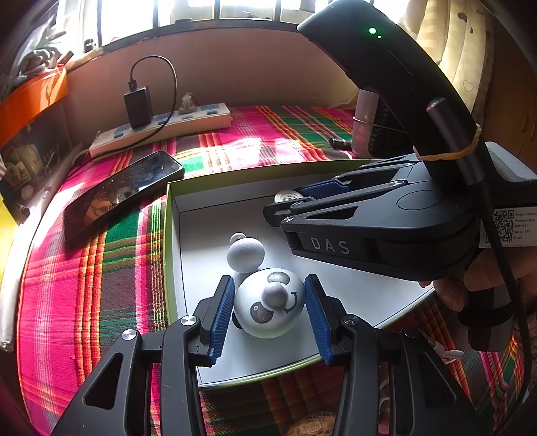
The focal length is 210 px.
[request] Which one is closer to the lens, the black phone or the white panda-faced round toy located at 269,300, in this image?
[reply] white panda-faced round toy
[request] Can the hand, opened 1 cm, get around the white ball located at 247,252? (yes/no)
[reply] no
[request] Checking: how far is the black phone located at 146,176 from the white panda-faced round toy located at 269,300, in cm? Digits only.
[reply] 19.2
